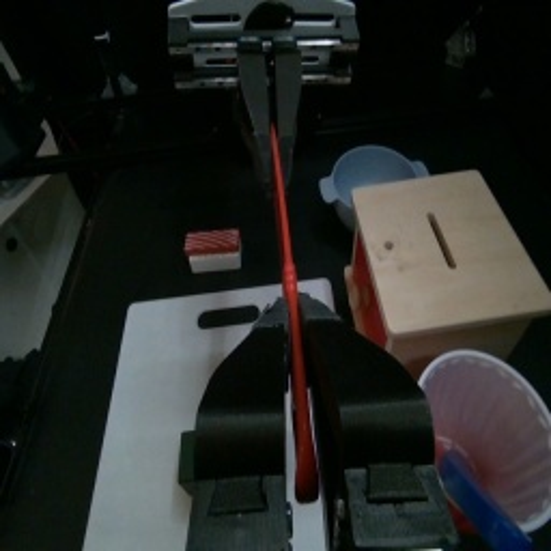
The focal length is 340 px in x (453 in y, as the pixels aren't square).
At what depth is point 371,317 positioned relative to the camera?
0.31 metres

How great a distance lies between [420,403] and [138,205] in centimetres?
51.3

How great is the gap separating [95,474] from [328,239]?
33.3 centimetres

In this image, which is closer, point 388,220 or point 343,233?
point 388,220

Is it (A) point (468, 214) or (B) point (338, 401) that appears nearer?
(B) point (338, 401)

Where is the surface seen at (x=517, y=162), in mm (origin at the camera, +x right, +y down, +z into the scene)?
(375, -133, 520)

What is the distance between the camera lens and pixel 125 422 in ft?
1.14

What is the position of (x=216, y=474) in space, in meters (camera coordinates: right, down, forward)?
(-0.013, 0.031, 0.071)

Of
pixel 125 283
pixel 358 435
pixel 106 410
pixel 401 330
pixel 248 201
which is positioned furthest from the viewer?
pixel 248 201

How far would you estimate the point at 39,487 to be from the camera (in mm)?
319

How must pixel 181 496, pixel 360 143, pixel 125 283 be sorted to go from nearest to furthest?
pixel 181 496 < pixel 125 283 < pixel 360 143

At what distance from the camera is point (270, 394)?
0.08 m

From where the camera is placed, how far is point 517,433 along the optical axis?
0.24 meters

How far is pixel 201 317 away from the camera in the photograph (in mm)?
407

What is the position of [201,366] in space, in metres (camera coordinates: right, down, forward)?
(-0.085, 0.076, 0.374)

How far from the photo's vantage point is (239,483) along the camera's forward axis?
71 mm

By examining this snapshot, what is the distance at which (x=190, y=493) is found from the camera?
0.31 meters

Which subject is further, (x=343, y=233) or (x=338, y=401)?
(x=343, y=233)

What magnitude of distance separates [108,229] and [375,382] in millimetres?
497

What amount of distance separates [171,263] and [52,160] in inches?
11.31

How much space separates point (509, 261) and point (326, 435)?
0.853ft

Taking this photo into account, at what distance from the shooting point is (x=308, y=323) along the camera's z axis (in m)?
0.11

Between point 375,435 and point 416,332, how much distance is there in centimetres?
20.7
